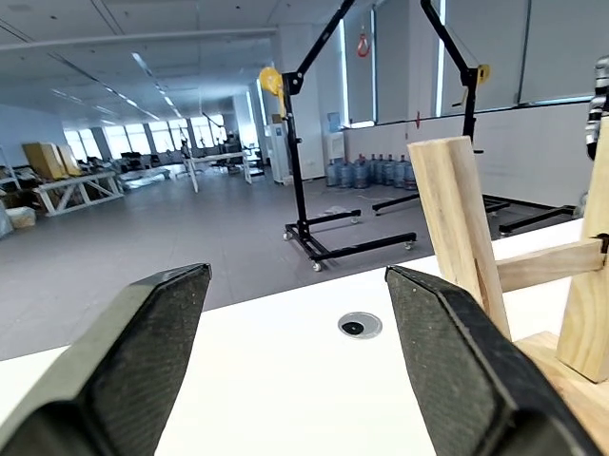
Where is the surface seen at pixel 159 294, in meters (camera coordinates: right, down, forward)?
(-0.035, 0.011, 0.070)

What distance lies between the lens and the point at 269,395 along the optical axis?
30.1cm

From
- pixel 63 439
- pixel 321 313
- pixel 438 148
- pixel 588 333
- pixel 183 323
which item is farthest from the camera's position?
pixel 321 313

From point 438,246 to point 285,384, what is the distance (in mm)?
228

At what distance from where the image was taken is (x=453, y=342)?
0.061 m

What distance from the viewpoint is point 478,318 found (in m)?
0.062

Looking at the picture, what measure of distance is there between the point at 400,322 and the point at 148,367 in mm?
70

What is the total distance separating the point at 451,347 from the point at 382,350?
0.303 m

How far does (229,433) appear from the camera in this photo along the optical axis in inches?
10.54

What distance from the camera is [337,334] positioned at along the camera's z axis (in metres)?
0.376

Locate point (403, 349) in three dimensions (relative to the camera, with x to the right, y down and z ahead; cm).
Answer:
(3.0, 3.1, 8.8)

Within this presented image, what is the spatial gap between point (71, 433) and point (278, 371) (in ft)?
0.996

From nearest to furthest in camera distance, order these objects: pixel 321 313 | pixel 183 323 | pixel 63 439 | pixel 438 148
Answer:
pixel 63 439, pixel 183 323, pixel 438 148, pixel 321 313

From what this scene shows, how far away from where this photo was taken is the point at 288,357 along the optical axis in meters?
0.347

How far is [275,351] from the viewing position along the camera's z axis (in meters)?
0.359

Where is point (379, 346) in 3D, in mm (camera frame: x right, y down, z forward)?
(89, 119, 348)

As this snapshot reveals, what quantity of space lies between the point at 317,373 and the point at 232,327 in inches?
6.05

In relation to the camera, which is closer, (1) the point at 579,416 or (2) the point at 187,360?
(2) the point at 187,360

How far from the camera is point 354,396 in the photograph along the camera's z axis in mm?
289

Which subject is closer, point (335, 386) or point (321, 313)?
point (335, 386)

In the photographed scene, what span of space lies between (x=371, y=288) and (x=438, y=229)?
311 mm

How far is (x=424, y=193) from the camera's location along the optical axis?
16.2cm

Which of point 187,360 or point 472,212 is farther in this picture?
point 472,212
